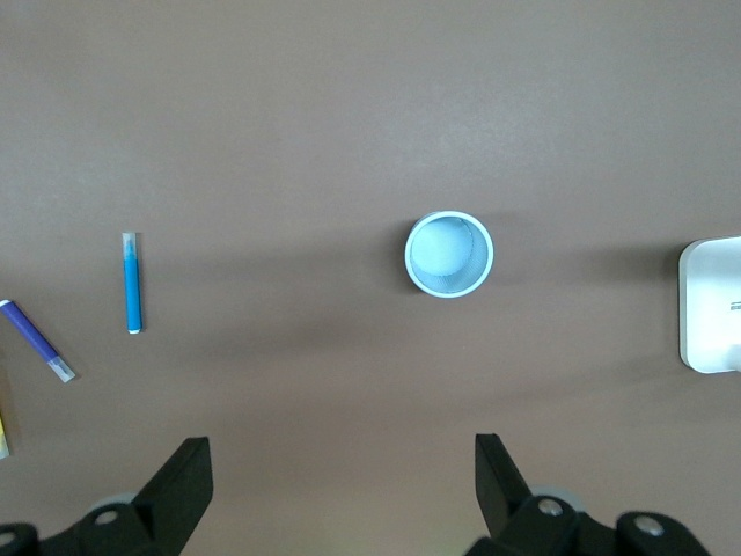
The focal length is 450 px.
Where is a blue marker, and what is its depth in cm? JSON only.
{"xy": [130, 238], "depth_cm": 56.2}
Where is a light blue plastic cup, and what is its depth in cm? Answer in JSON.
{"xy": [448, 254], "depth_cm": 55.0}
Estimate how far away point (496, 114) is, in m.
0.520
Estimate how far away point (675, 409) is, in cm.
58.4
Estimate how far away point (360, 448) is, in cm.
61.3
